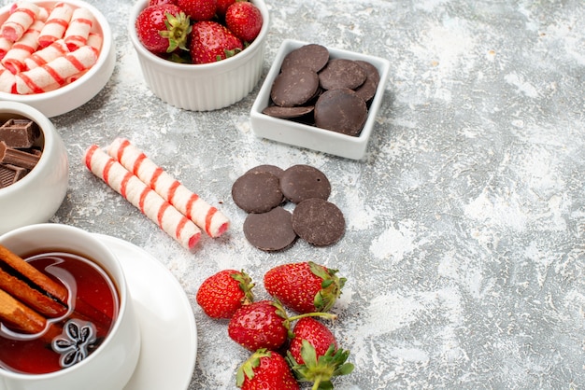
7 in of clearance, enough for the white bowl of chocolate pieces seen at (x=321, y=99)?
yes
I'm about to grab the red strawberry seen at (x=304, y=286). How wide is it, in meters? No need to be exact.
around 0.03 m
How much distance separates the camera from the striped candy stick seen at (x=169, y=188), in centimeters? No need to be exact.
around 62 cm
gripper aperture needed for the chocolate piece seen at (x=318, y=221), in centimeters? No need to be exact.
around 4 cm
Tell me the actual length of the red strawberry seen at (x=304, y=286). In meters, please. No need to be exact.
around 0.04 m
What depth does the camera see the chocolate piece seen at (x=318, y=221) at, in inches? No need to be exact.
around 24 in
